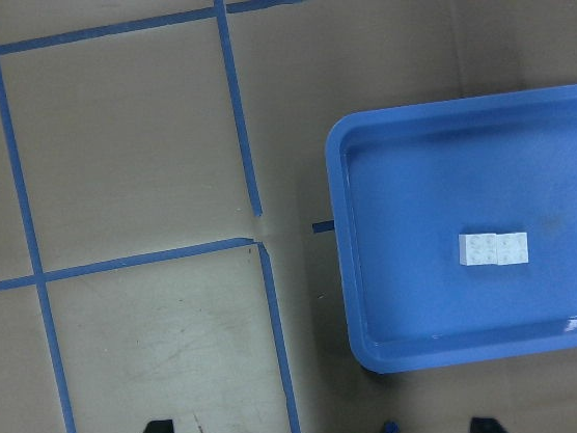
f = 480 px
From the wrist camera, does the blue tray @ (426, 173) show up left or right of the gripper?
Right, no doubt.
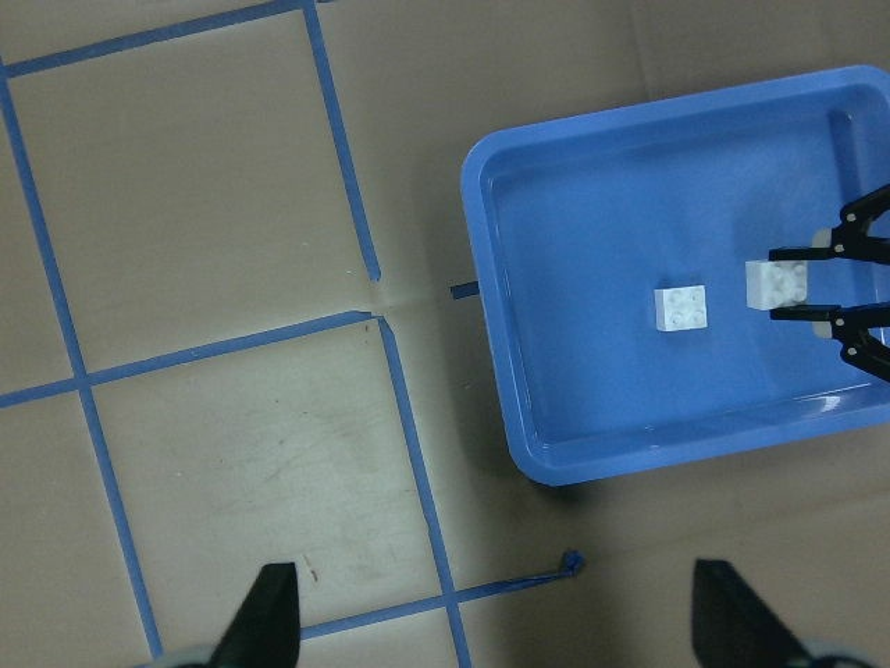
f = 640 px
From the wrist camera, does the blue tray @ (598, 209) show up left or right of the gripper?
Right, no doubt.
